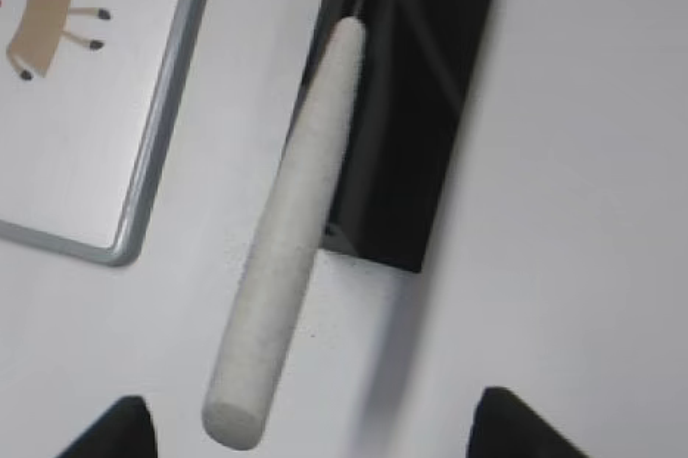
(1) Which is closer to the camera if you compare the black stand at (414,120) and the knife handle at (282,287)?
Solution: The knife handle is in front.
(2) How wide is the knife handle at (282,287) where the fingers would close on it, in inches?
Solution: About 0.7 in across.
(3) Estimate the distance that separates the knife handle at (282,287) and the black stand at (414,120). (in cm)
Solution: ~17.0 cm
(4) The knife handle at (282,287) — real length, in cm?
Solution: About 13.0 cm.
